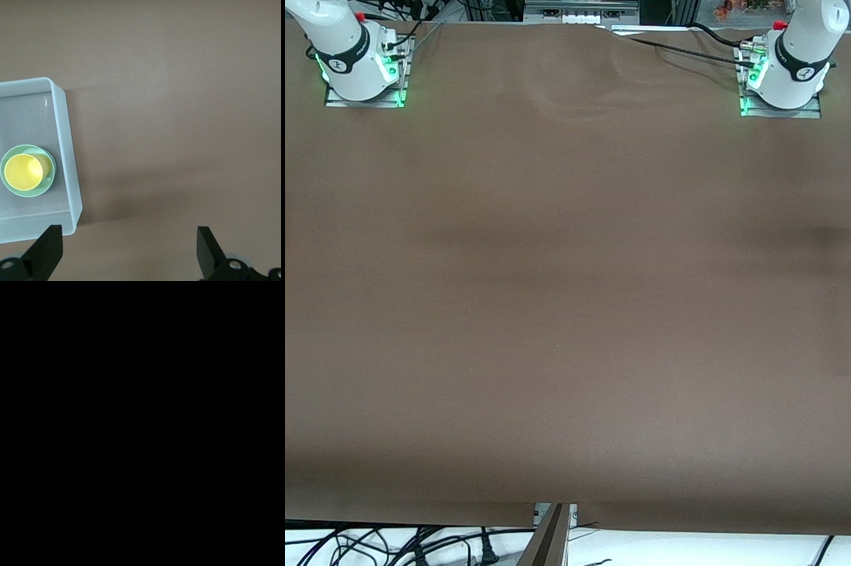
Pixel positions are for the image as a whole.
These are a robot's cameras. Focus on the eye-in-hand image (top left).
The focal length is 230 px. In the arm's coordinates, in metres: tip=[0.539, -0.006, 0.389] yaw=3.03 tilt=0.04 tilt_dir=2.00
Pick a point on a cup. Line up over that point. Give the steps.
Cup: pixel (23, 171)
Going straight down, the gripper lands at: (137, 149)
Error right in the image ~ -0.245 m
Error up in the image ~ -0.032 m
Image right, in the arm's axes = (cos(yaw), sin(yaw)) = (cos(3.03), sin(3.03)) = (-0.994, 0.111)
Image up, in the arm's axes = (-sin(yaw), cos(yaw)) = (-0.111, -0.994)
Move = error right * image right + error up * image up = -0.245 * (-0.994, 0.111) + (-0.032) * (-0.111, -0.994) = (0.247, 0.005) m
Goal = tip + move = (0.539, -0.006) + (0.247, 0.005) = (0.786, -0.001) m
Length of the move = sqrt(0.247**2 + 0.005**2) = 0.247 m
Lined up before moving (within 0.02 m)? 0.247 >= 0.02, so no
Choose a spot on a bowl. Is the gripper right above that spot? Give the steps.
Bowl: pixel (30, 193)
Going straight down, the gripper lands at: (137, 149)
Error right in the image ~ -0.242 m
Error up in the image ~ -0.086 m
Image right, in the arm's axes = (cos(yaw), sin(yaw)) = (cos(3.03), sin(3.03)) = (-0.994, 0.111)
Image up, in the arm's axes = (-sin(yaw), cos(yaw)) = (-0.111, -0.994)
Move = error right * image right + error up * image up = -0.242 * (-0.994, 0.111) + (-0.086) * (-0.111, -0.994) = (0.250, 0.059) m
Goal = tip + move = (0.539, -0.006) + (0.250, 0.059) = (0.789, 0.053) m
Length of the move = sqrt(0.250**2 + 0.059**2) = 0.257 m
Lined up (within 0.02 m)? 0.257 >= 0.02, so no
